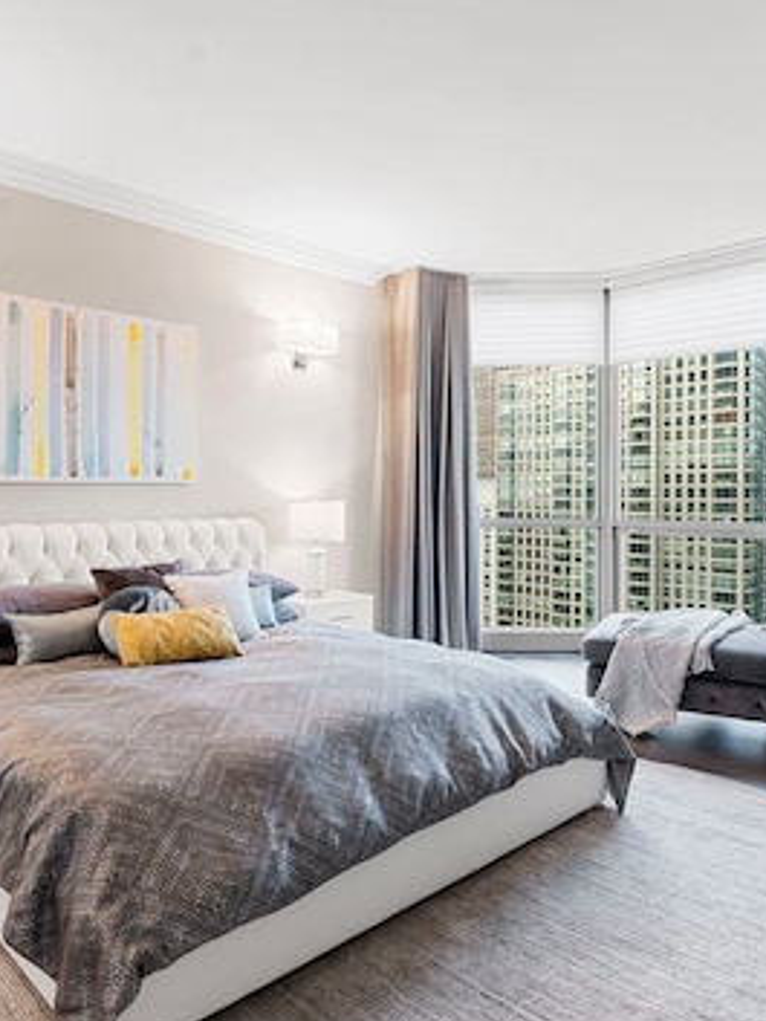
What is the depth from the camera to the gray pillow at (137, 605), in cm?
309.0
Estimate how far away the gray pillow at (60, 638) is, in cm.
293.6
